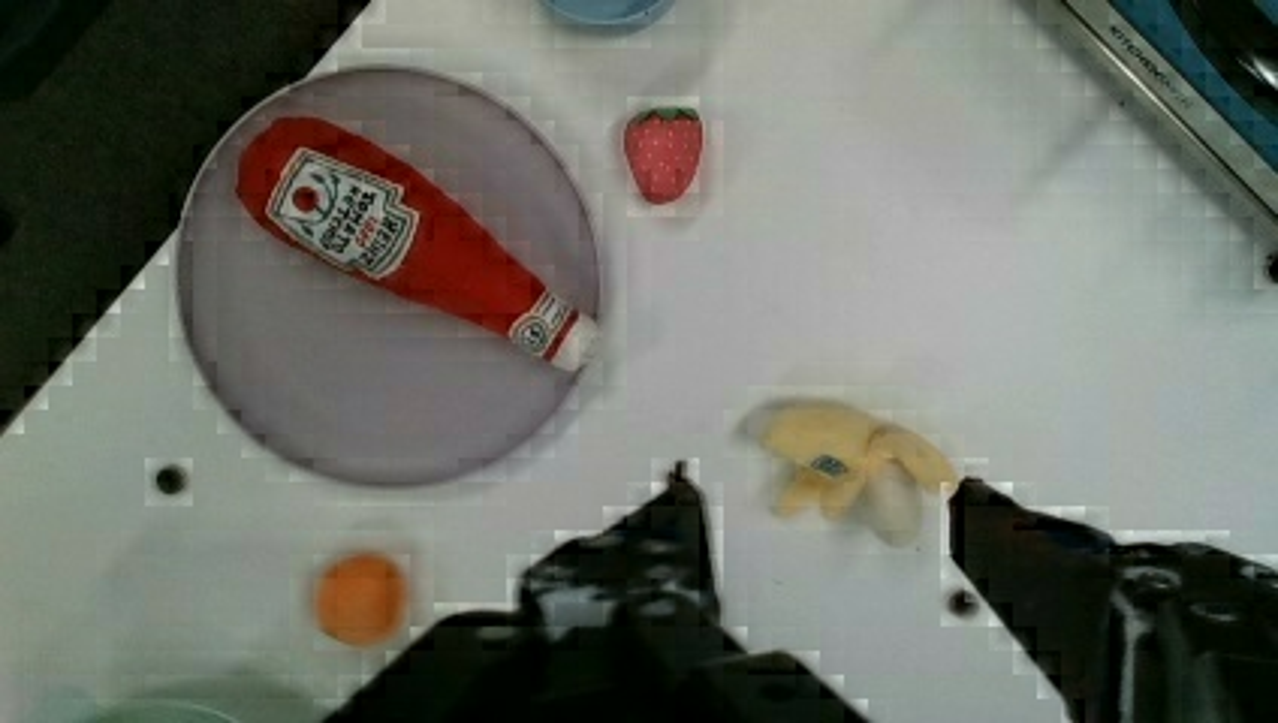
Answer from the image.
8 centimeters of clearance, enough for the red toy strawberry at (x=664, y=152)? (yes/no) yes
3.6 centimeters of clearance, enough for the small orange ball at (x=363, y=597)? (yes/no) no
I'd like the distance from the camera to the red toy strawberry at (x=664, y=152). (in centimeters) 55.2 centimeters
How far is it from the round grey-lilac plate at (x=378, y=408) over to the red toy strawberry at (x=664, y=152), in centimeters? 23.7 centimeters
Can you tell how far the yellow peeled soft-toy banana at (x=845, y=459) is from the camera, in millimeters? 564 millimeters
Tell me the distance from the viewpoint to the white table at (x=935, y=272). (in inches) 22.7 inches
